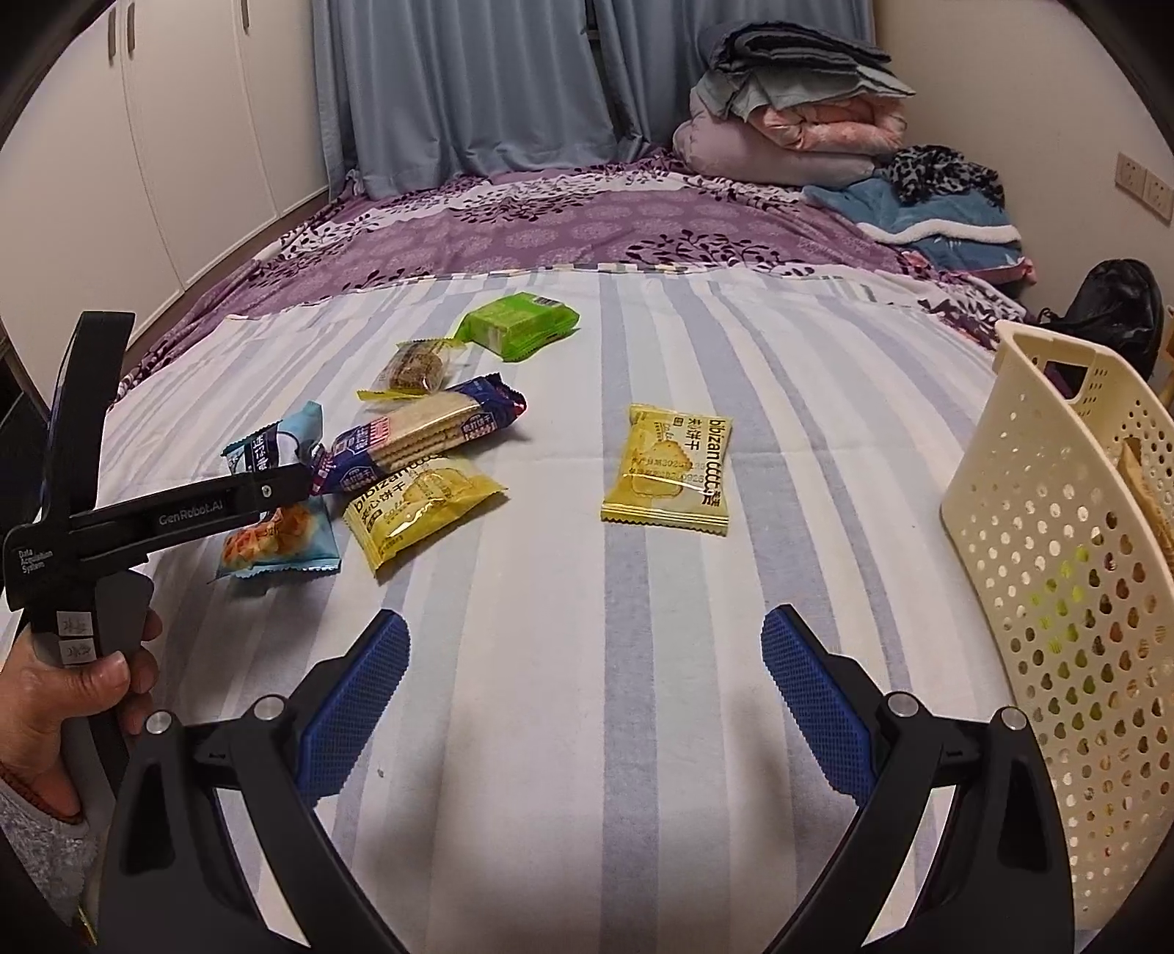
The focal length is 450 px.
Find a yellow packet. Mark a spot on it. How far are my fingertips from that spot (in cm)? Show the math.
Where the fingertips would meet: pixel (589, 608), depth: about 12.9 cm
Yellow packet: pixel (672, 470), depth: about 20.4 cm
Forward = object depth - fingertip depth = 20.4 - 12.9 = 7.5 cm
Right of the fingertips: about 3.8 cm
Down from the fingertips: about -4.3 cm
Total distance = sqrt(forward^2 + right^2 + down^2) = sqrt(7.5^2 + 3.8^2 + (-4.3)^2) = 9.4 cm
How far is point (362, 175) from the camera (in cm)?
110.8
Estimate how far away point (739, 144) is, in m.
0.91
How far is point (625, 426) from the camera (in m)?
0.24
